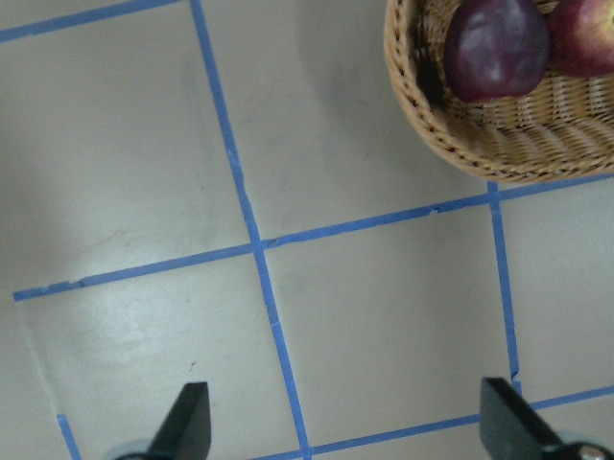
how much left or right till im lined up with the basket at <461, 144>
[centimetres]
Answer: 11.1 cm to the right
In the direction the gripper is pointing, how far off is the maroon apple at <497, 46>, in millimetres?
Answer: approximately 211 mm
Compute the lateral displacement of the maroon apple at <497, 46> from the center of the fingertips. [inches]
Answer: 5.3 in to the right
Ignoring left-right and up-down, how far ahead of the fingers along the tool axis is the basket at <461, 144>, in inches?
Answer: approximately 8.4 in
